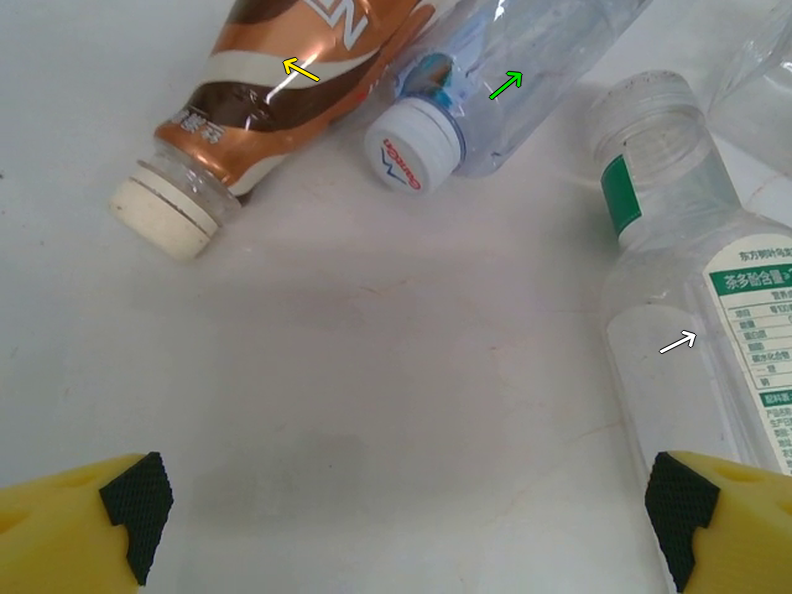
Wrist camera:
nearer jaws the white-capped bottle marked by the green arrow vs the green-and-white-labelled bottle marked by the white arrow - The green-and-white-labelled bottle.
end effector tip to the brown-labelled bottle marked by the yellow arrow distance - 13.1 cm.
